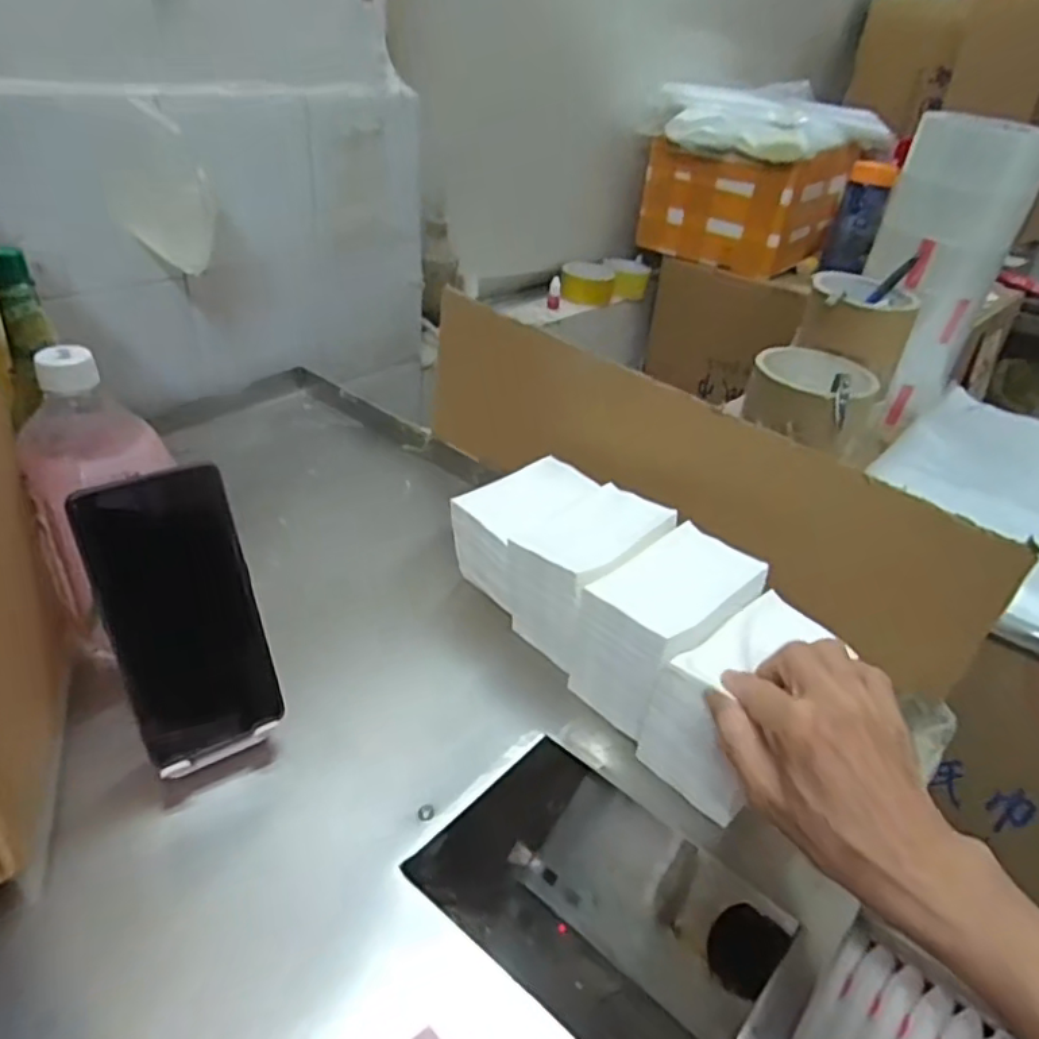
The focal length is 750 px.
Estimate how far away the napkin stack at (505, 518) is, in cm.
58.5
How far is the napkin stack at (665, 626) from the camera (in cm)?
49.0
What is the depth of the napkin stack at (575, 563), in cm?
53.8
